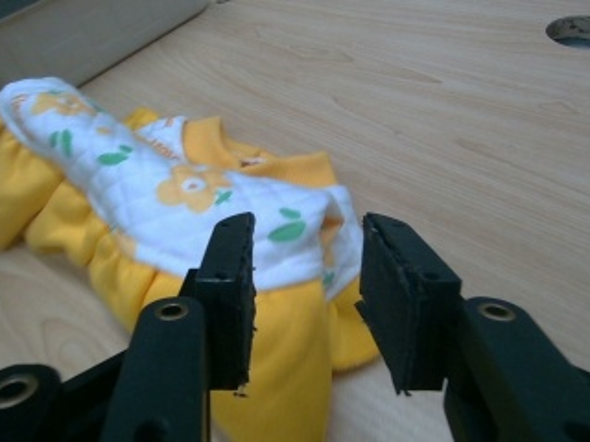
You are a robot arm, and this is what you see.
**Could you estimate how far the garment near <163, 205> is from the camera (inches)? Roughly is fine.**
Looks like 6 in.

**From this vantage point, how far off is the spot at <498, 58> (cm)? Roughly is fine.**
29 cm from the camera.

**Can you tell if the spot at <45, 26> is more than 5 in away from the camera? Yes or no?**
Yes.

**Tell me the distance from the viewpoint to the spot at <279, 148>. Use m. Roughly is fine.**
It's 0.26 m away.

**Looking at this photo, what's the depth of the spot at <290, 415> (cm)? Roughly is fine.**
The spot at <290, 415> sits about 14 cm away.

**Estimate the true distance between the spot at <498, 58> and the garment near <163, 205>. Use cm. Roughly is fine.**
Just about 27 cm.

